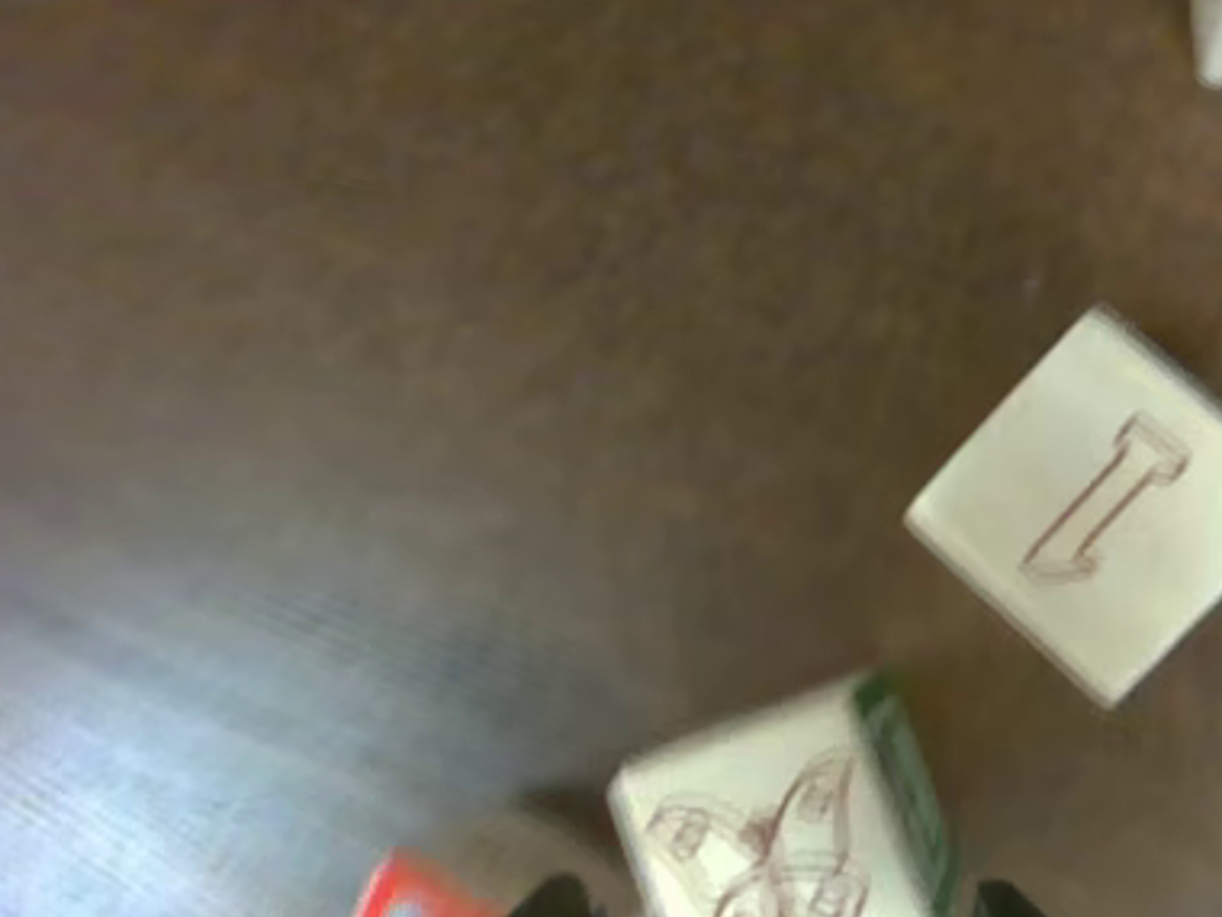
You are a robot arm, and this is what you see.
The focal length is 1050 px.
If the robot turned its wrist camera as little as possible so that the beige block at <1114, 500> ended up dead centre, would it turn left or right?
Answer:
Right.
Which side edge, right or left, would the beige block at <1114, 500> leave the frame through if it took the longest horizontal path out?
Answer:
Left.
